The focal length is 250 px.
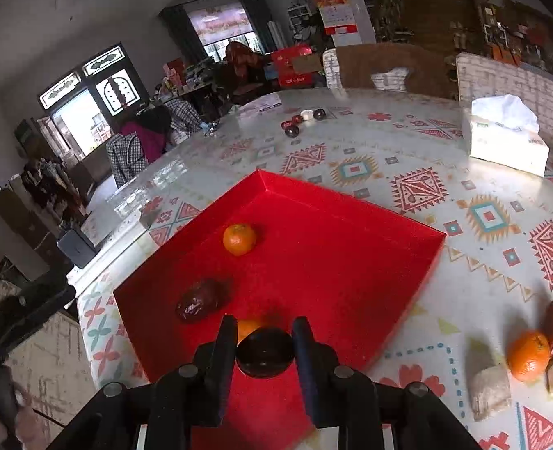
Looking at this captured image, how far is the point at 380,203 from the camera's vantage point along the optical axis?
0.26 meters

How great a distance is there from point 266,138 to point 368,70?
56.3cm

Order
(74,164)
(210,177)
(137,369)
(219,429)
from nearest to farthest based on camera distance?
(219,429)
(137,369)
(210,177)
(74,164)

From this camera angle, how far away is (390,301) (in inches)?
6.79

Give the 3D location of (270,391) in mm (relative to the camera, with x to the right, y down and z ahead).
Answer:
(-3, 114, 147)

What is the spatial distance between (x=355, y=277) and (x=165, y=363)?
7.18 inches

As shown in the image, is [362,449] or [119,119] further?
[119,119]

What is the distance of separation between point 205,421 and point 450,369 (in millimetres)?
161

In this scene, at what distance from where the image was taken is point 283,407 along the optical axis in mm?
136

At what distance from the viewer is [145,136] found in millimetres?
941

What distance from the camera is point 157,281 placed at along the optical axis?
10.39 inches

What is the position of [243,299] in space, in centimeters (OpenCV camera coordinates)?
(-2.9, 6.5, 21.5)

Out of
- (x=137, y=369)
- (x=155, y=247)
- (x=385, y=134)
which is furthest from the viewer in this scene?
(x=385, y=134)

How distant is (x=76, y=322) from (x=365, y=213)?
29.58 inches

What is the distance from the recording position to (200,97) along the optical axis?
3355mm

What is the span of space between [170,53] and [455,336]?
18.904 feet

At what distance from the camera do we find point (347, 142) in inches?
15.34

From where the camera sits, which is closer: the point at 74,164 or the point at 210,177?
the point at 210,177

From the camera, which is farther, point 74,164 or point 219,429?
point 74,164

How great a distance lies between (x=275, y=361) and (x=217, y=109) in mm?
3826

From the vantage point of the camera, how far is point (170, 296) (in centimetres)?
24.3

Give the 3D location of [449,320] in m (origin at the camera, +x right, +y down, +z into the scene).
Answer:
(0.132, 0.065, 0.146)

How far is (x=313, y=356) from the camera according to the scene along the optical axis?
80mm
